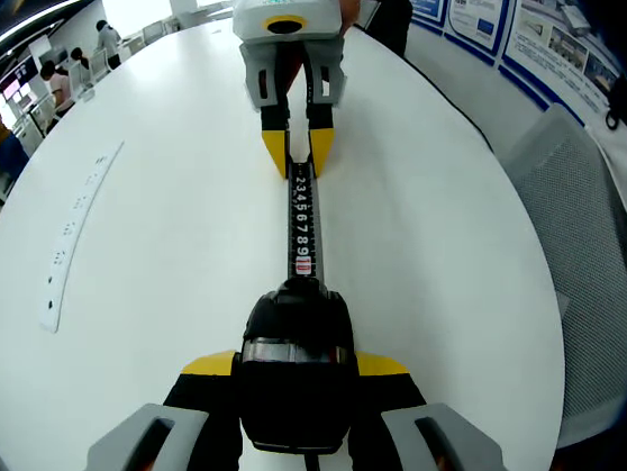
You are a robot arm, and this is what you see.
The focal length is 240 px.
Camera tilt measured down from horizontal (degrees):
60
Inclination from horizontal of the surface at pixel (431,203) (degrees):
0
